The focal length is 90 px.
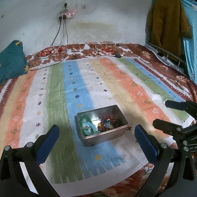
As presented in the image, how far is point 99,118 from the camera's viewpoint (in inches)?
13.33

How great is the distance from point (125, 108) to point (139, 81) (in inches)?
11.16

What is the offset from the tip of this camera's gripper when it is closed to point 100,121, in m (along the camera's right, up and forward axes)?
(0.010, -0.049, 0.203)

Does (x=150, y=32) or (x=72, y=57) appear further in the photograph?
(x=150, y=32)

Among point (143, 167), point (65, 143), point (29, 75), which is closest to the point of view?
point (143, 167)

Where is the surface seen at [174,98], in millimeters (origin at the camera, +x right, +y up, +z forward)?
(511, 5, 469)

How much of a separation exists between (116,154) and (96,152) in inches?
2.37

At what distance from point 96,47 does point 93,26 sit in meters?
0.268

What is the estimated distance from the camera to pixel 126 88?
0.493 meters

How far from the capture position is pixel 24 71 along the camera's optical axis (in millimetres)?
581

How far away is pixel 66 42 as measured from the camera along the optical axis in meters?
0.872

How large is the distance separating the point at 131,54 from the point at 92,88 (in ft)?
2.574

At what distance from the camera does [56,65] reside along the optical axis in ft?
2.169

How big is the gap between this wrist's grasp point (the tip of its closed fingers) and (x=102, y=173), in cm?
16.4

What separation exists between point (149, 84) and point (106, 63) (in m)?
0.379

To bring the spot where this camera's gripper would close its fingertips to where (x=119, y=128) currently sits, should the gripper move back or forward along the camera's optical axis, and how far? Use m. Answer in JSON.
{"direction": "forward", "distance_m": 0.122}

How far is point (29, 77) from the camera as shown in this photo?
0.528m

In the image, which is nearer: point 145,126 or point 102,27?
point 145,126

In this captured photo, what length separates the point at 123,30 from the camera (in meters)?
0.942

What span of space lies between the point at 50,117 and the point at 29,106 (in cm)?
14.5

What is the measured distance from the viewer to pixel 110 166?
0.649ft

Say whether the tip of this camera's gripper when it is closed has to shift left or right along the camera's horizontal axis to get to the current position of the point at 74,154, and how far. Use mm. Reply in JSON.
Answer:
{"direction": "left", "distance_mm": 70}

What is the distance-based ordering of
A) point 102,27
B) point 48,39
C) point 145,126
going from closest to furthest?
point 145,126 < point 48,39 < point 102,27

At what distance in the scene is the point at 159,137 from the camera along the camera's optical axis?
0.280 metres

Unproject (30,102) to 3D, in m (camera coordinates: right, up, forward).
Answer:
(-0.333, -0.016, 0.370)

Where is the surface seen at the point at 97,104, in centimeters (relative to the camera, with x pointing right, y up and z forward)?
(-0.4, -2.4, 40.0)

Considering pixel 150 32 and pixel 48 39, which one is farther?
pixel 150 32
